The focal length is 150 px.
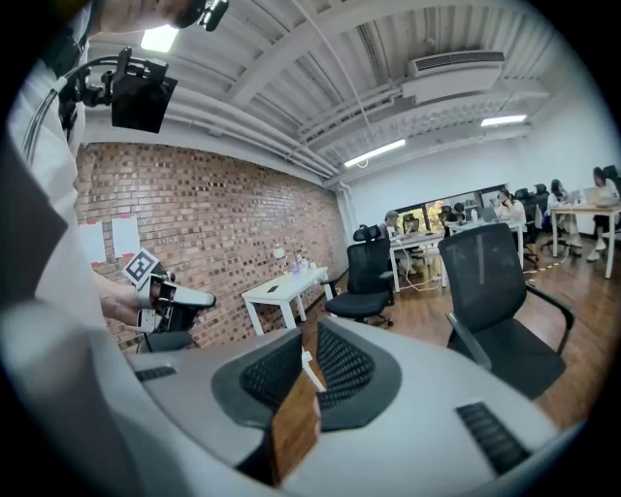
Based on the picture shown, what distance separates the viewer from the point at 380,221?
12.071ft

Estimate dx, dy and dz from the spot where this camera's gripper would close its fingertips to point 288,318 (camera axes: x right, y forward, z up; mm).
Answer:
(-155, 991, -527)

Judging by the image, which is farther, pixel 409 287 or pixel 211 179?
pixel 409 287

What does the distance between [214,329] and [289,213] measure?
1873mm

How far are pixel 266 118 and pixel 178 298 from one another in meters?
2.529

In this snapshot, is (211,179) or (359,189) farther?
(359,189)

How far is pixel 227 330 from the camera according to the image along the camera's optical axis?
1.200 meters

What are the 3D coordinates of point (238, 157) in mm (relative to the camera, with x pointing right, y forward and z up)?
(-946, 1671, 1193)

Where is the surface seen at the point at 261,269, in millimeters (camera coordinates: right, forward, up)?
(-567, 1694, -272)

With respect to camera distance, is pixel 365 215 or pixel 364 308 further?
pixel 365 215

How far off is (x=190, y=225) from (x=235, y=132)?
1.329 meters

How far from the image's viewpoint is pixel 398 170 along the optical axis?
3236 mm

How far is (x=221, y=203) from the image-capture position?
4.628ft

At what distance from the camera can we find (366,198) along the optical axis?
3.773m

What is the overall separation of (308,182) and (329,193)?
1022 mm

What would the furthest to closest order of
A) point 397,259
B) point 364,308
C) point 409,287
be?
1. point 397,259
2. point 409,287
3. point 364,308

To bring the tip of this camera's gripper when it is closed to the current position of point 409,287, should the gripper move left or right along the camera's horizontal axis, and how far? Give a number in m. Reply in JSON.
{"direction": "right", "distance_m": 1.620}

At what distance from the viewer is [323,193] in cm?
355.6

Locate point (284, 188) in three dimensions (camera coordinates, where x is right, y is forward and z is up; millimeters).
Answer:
(-404, 2346, 975)

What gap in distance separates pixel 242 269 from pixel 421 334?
6.328 feet

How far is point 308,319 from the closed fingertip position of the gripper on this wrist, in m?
2.136

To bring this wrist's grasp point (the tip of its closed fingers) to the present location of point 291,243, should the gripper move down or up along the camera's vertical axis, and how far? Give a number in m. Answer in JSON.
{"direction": "up", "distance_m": 0.107}

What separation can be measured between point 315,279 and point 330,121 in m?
2.197

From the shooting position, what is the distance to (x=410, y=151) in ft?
8.274

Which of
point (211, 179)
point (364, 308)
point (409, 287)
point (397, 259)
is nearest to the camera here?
point (364, 308)

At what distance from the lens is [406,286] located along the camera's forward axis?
209.6 centimetres

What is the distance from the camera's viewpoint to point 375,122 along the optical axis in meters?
1.776
